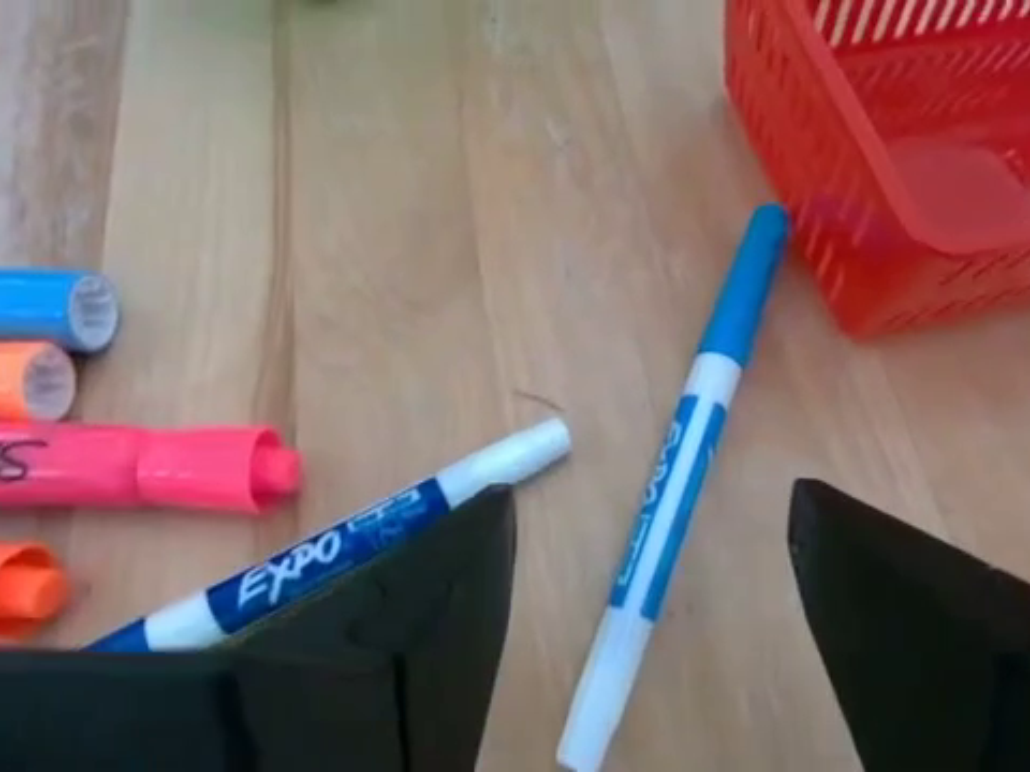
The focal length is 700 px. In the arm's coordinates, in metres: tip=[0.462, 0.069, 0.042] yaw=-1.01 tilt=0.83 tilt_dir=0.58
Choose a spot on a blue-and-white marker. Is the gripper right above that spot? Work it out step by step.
Blue-and-white marker: at (674, 472)
Going straight down, the gripper lands at: (635, 551)
Gap right in the image ~ 0.009 m
Gap up in the image ~ 0.016 m
Image right, in the arm's axes = (cos(yaw), sin(yaw)) = (cos(-1.01), sin(-1.01)) = (0.532, -0.847)
Image up, in the arm's axes = (-sin(yaw), cos(yaw)) = (0.847, 0.532)
Move = gap right * image right + gap up * image up = 0.009 * (0.532, -0.847) + 0.016 * (0.847, 0.532) = (0.018, 0.001) m
Target = tip + move = (0.462, 0.069) + (0.018, 0.001) = (0.480, 0.070) m
Distance to move = sqrt(0.018**2 + 0.001**2) = 0.018 m
Lined up (within 0.02 m)? 0.018 < 0.02, so yes
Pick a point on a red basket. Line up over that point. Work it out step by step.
Red basket: at (964, 151)
Going straight down, the gripper lands at: (635, 551)
Gap right in the image ~ 0.093 m
Gap up in the image ~ 0.110 m
Image right, in the arm's axes = (cos(yaw), sin(yaw)) = (cos(-1.01), sin(-1.01)) = (0.532, -0.847)
Image up, in the arm's axes = (-sin(yaw), cos(yaw)) = (0.847, 0.532)
Move = gap right * image right + gap up * image up = 0.093 * (0.532, -0.847) + 0.110 * (0.847, 0.532) = (0.143, -0.020) m
Target = tip + move = (0.462, 0.069) + (0.143, -0.020) = (0.605, 0.049) m
Distance to move = sqrt(0.143**2 + (-0.020)**2) = 0.144 m
Lined up to begin with (within 0.02 m)? 0.144 >= 0.02, so no
